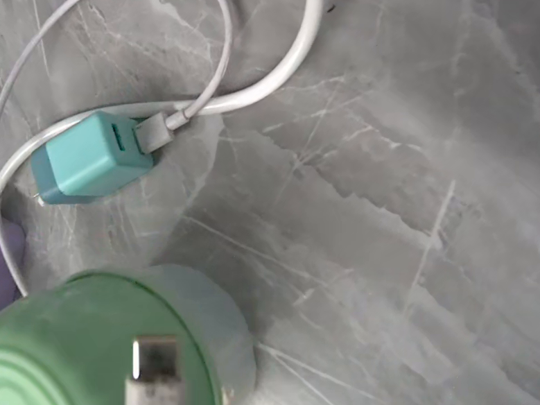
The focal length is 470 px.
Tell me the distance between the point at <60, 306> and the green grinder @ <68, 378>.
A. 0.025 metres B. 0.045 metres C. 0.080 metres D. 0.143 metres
A
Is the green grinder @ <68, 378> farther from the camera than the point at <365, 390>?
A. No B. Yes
A
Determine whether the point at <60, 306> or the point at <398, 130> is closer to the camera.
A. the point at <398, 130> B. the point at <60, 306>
B
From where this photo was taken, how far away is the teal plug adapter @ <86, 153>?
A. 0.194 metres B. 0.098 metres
A
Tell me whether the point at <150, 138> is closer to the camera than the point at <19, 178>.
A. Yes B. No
A
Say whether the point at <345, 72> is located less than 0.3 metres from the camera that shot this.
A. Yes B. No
A
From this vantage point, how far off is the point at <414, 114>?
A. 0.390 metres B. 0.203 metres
B
